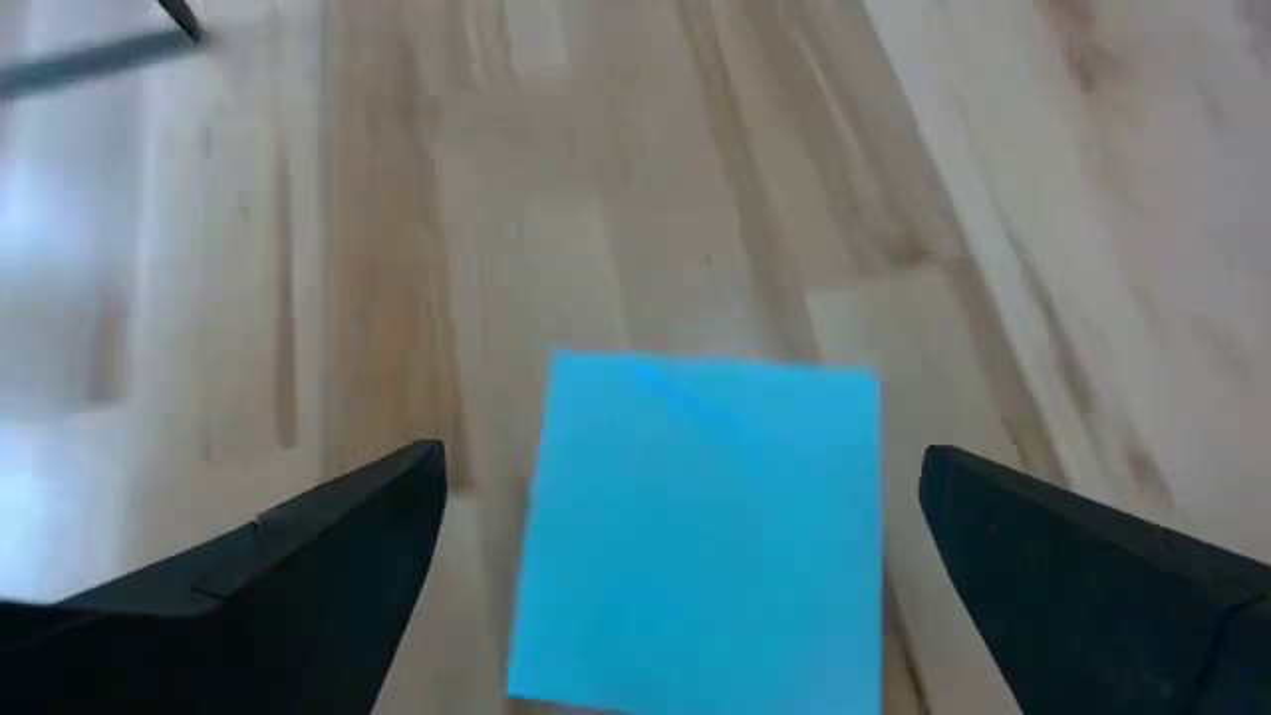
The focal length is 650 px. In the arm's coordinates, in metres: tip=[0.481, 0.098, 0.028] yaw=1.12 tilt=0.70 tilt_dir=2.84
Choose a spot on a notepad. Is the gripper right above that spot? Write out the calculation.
Notepad: pixel (694, 527)
Spot straight below the gripper: (706, 502)
Offset right in the image ≈ -0.003 m
Offset up in the image ≈ -0.005 m
Image right, in the arm's axes = (cos(yaw), sin(yaw)) = (cos(1.12), sin(1.12)) = (0.436, 0.900)
Image up, in the arm's axes = (-sin(yaw), cos(yaw)) = (-0.900, 0.436)
Move = offset right × image right + offset up × image up = -0.003 × (0.436, 0.900) + (-0.005) × (-0.900, 0.436) = (0.003, -0.005) m
New position = tip + move = (0.481, 0.098) + (0.003, -0.005) = (0.484, 0.093) m
Length of the move = √(0.003² + (-0.005)²) = 0.006 m
Lined up (within 0.02 m)? 0.006 < 0.02, so yes
